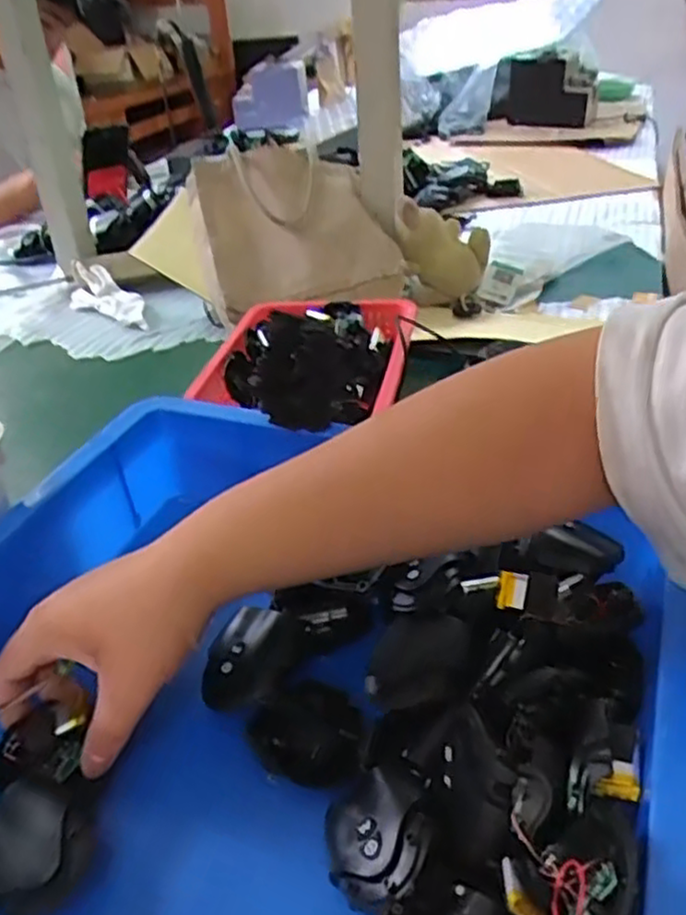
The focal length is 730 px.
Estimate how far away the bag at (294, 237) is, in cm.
79.8
